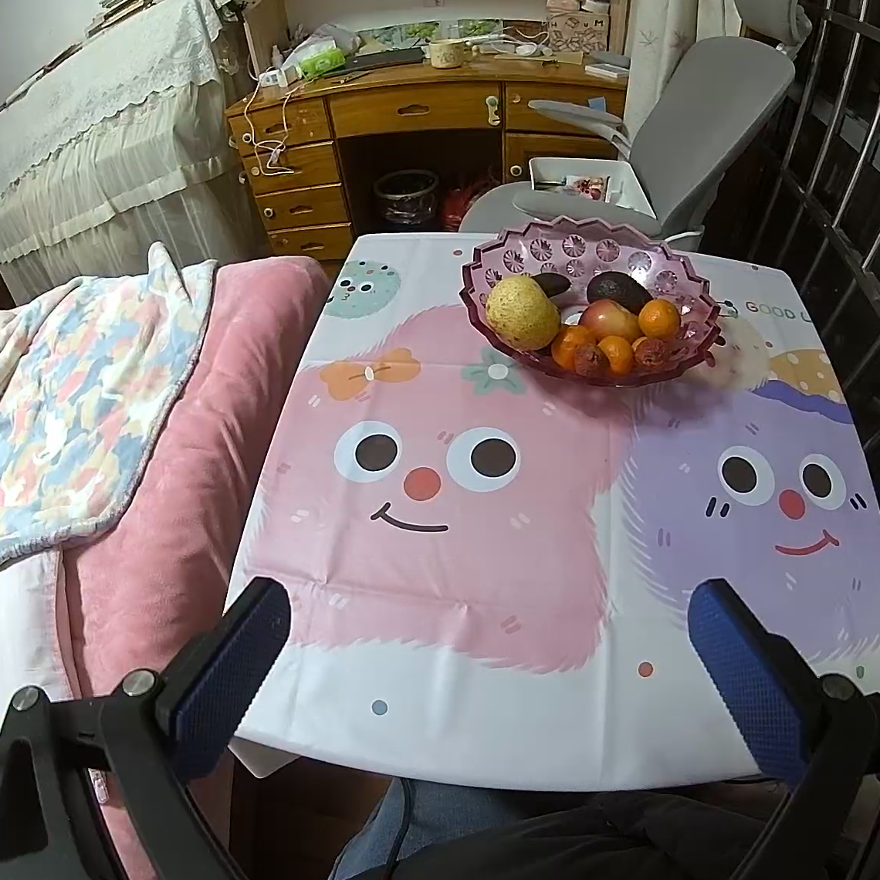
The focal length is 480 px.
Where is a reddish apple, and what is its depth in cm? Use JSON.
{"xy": [608, 323], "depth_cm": 45.3}
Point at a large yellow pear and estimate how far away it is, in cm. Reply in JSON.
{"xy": [522, 312], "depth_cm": 41.3}
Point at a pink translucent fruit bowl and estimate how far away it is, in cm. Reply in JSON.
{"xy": [564, 258], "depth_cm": 55.6}
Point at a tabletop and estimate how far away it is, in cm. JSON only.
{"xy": [564, 729], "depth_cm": 32.0}
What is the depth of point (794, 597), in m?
0.358
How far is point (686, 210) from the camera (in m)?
0.696
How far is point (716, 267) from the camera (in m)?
0.605
